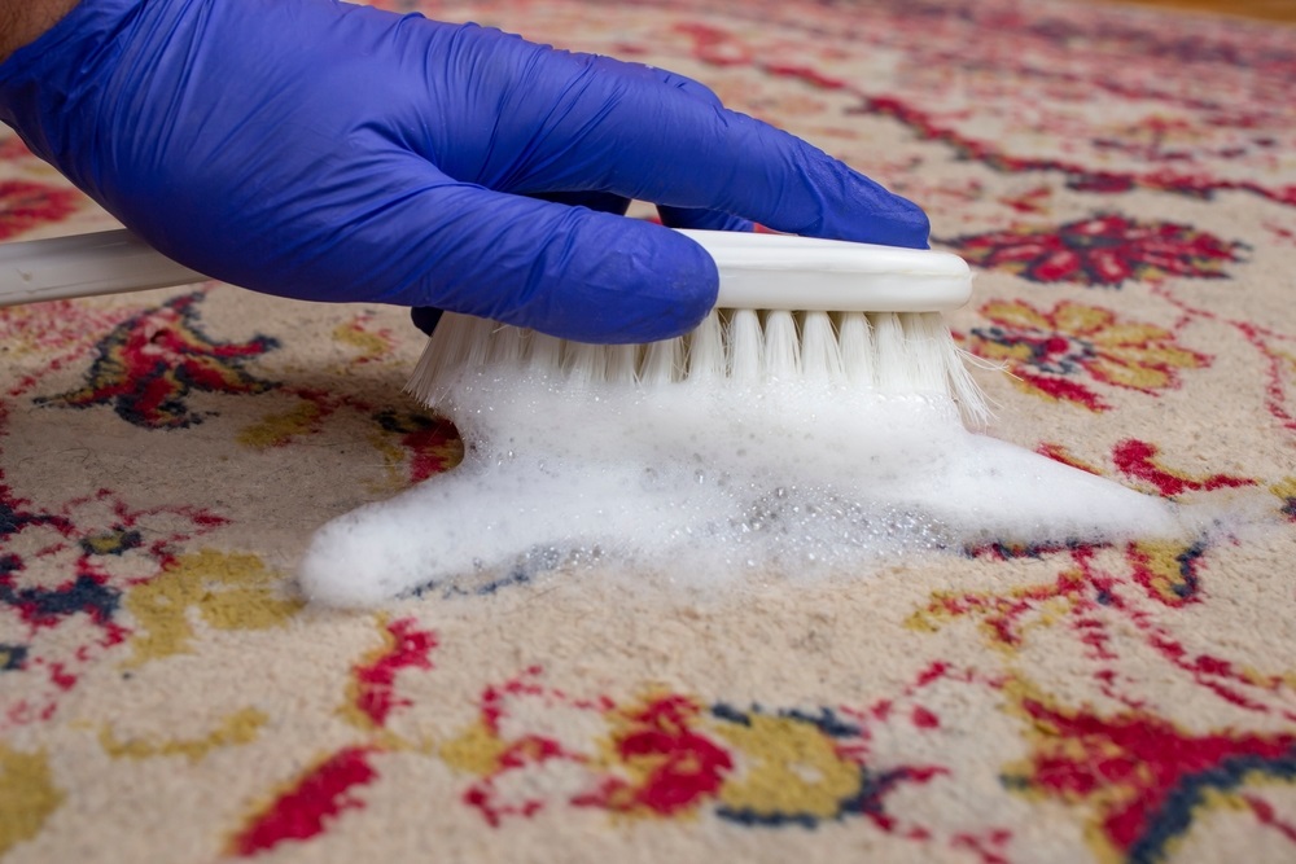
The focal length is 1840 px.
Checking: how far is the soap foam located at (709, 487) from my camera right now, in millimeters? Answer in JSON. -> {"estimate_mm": 426}
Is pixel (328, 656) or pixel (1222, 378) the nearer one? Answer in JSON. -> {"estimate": "pixel (328, 656)"}
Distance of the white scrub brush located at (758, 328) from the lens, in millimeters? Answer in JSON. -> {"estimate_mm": 433}
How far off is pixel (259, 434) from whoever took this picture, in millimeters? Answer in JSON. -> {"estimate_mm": 456}
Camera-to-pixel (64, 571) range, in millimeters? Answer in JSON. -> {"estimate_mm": 397}
